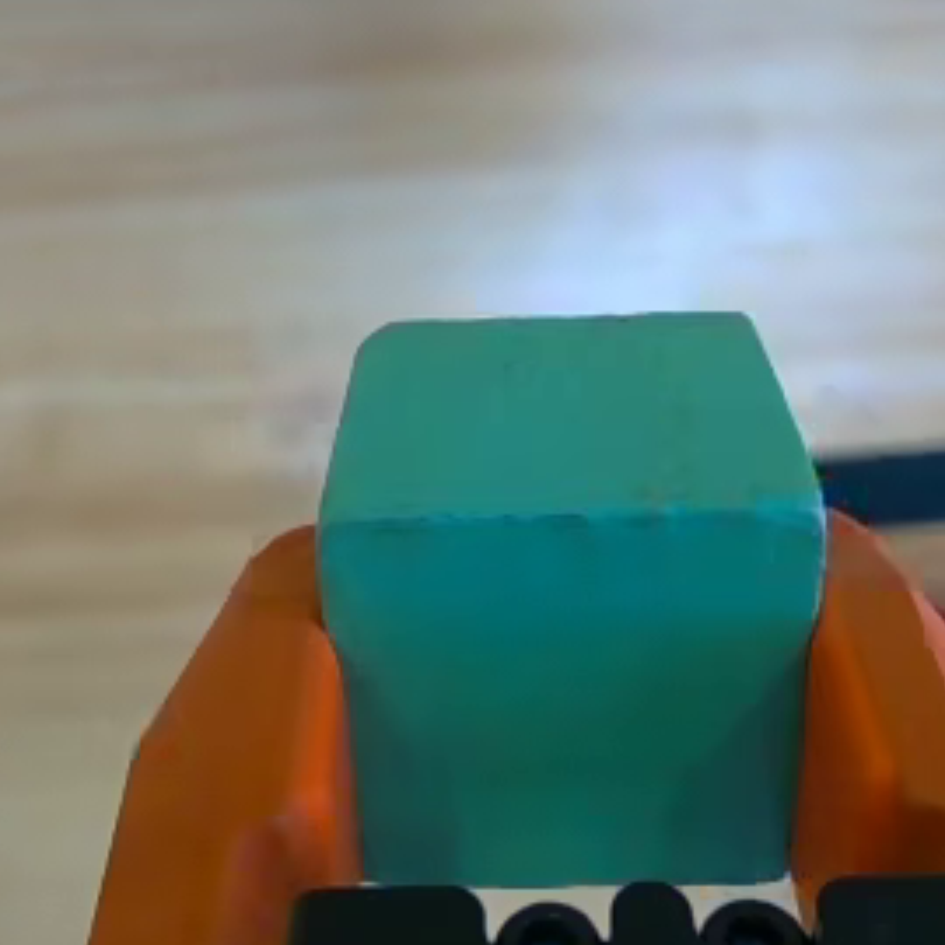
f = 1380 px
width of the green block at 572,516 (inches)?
Around 1.6in across.
